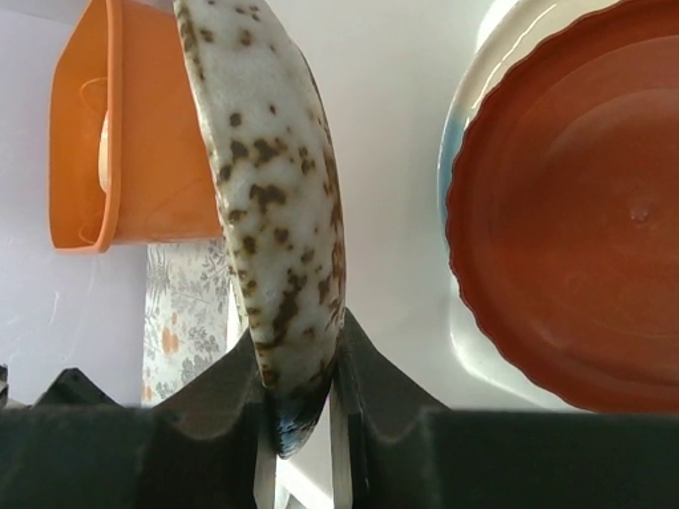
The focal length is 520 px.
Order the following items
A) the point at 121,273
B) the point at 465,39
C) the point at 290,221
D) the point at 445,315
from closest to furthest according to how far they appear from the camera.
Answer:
1. the point at 290,221
2. the point at 465,39
3. the point at 445,315
4. the point at 121,273

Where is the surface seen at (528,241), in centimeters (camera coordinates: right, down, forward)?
(9.3, -0.7, 26.3)

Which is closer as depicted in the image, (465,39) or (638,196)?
(638,196)

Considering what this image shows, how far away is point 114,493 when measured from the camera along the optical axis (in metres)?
0.03

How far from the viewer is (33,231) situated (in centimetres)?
83.0

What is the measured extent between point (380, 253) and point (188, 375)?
1.800ft

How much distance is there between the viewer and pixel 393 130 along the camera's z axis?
0.975 ft

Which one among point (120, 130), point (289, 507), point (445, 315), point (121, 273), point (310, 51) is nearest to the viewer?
point (310, 51)

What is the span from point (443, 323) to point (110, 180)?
0.33 metres

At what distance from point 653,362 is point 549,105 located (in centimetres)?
12.3

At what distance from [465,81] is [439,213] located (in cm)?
7.3

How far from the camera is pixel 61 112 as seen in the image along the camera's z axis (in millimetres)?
763

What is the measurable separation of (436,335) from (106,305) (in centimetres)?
75.5

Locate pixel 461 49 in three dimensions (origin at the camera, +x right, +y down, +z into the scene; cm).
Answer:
(7.2, -12.2, 31.2)

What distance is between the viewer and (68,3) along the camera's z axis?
71.7 centimetres

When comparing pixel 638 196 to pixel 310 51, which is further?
pixel 310 51

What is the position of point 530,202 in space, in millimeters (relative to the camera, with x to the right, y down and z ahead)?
(94, -26, 262)

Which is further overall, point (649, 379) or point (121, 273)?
point (121, 273)

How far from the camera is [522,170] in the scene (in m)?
0.26

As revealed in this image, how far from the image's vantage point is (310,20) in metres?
0.26

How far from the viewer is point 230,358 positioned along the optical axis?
101 millimetres

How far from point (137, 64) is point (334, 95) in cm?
30.3

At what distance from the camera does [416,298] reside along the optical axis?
32.6cm
